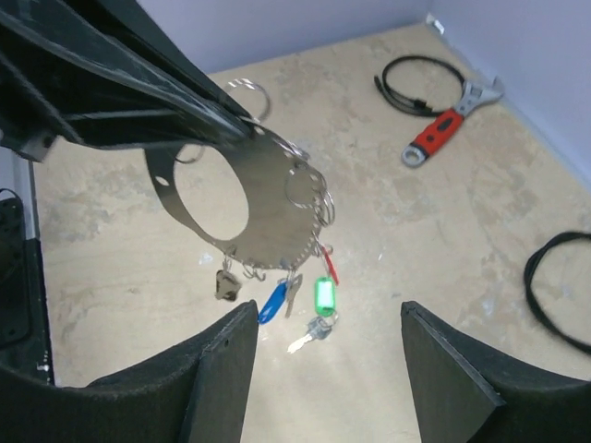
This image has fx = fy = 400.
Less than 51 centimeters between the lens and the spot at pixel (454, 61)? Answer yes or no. no
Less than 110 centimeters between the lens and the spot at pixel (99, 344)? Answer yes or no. yes
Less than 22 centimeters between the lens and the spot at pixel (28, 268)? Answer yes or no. no
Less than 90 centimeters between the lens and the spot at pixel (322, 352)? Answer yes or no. yes
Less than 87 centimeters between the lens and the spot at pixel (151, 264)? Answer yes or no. yes
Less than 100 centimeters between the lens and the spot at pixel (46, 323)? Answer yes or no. yes
